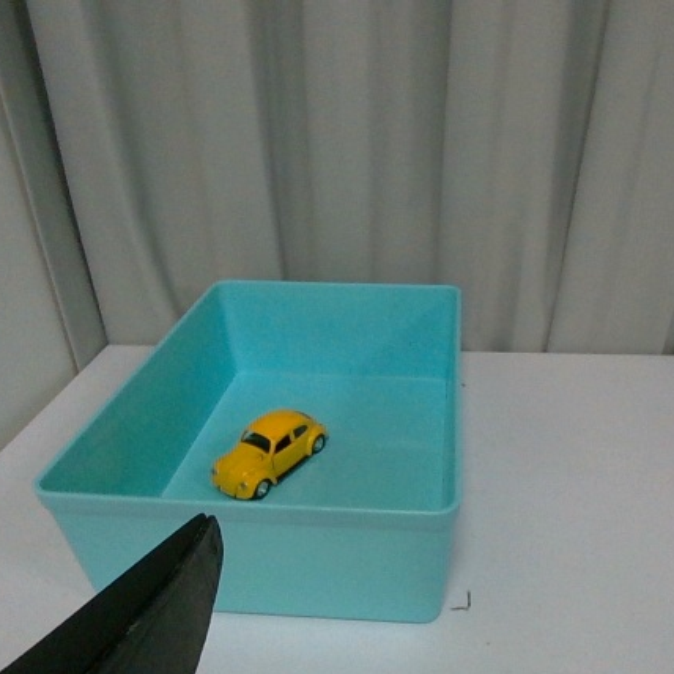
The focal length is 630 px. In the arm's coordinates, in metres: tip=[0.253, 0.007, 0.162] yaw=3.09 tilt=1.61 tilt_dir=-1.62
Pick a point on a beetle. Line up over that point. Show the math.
Beetle: at (268, 451)
Going straight down, the gripper lands: below the image
Offset right in the image ≈ -0.108 m
Offset up in the image ≈ 0.314 m
Image right, in the arm's axes = (cos(yaw), sin(yaw)) = (cos(3.09), sin(3.09)) = (-0.999, 0.052)
Image up, in the arm's axes = (-sin(yaw), cos(yaw)) = (-0.052, -0.999)
Move = offset right × image right + offset up × image up = -0.108 × (-0.999, 0.052) + 0.314 × (-0.052, -0.999) = (0.092, -0.319) m
New position = tip + move = (0.253, 0.007) + (0.092, -0.319) = (0.345, -0.312) m
Length of the move = √(0.092² + (-0.319)²) = 0.332 m
Already lined up (within 0.02 m)? 0.332 ≥ 0.02, so no
